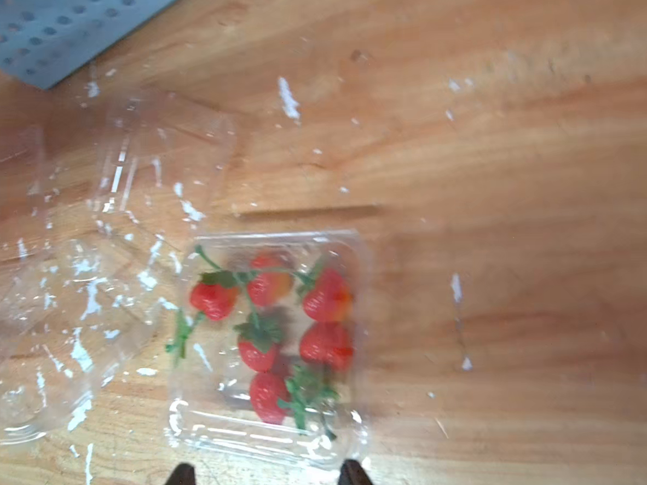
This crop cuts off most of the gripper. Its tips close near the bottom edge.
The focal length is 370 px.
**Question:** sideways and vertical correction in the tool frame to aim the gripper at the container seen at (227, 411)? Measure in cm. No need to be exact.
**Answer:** 3cm to the left and 8cm down

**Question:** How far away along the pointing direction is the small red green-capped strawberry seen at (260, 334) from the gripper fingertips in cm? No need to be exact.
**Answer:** 11cm

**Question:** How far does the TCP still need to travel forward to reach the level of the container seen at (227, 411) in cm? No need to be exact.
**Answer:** 10cm

